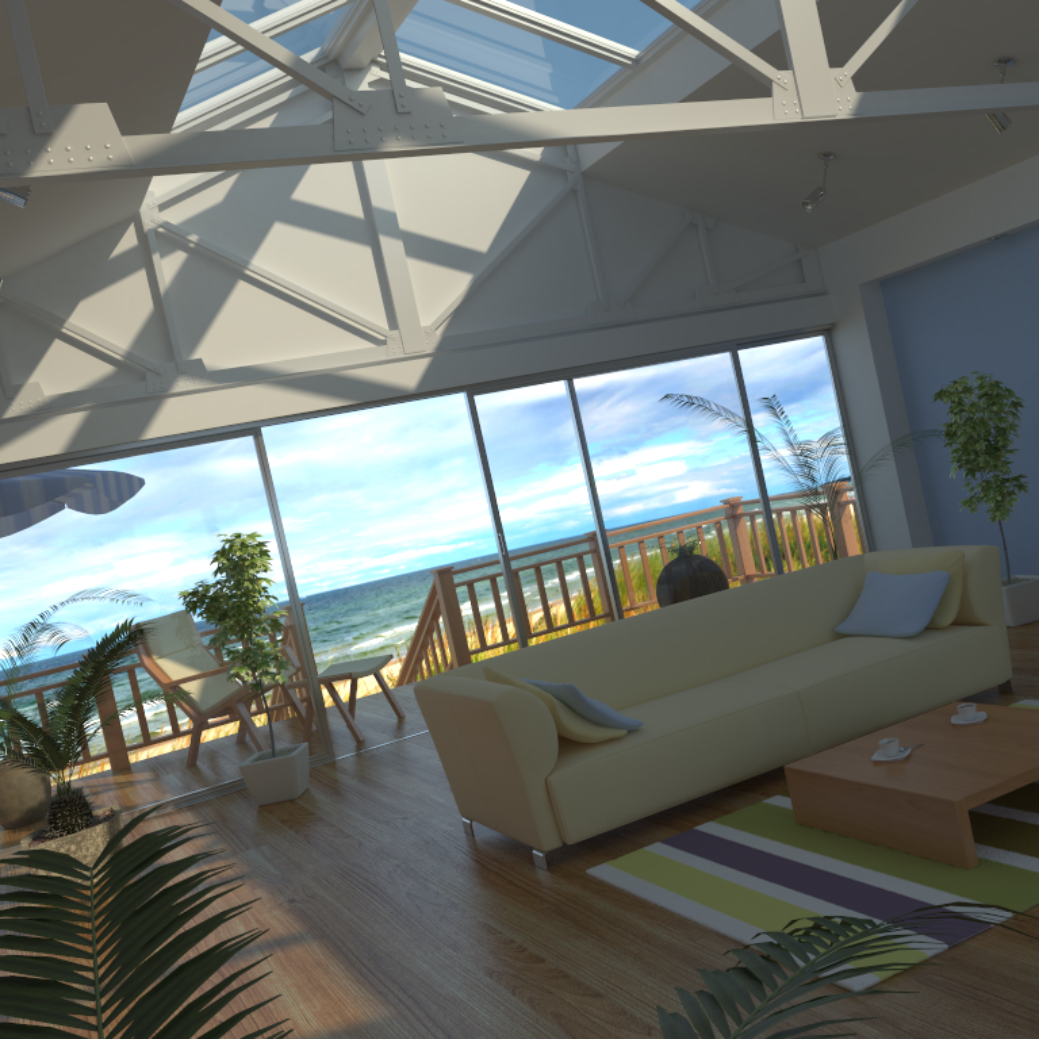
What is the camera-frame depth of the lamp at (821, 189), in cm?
721.8
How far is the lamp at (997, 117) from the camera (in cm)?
597.8
